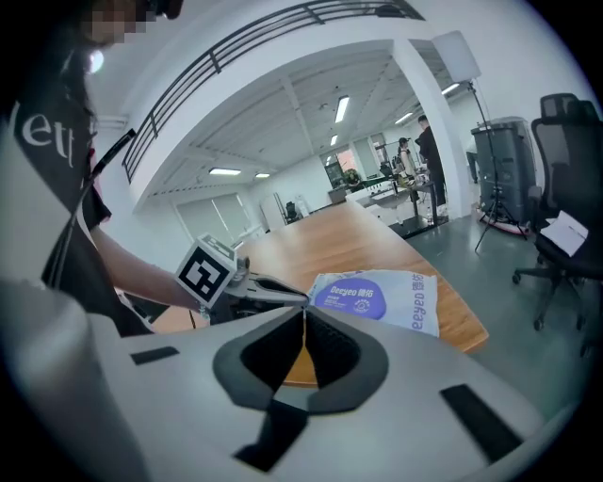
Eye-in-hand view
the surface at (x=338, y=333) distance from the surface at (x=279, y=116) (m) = 3.48
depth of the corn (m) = No corn visible
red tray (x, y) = Not in the image
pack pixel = (x=378, y=299)
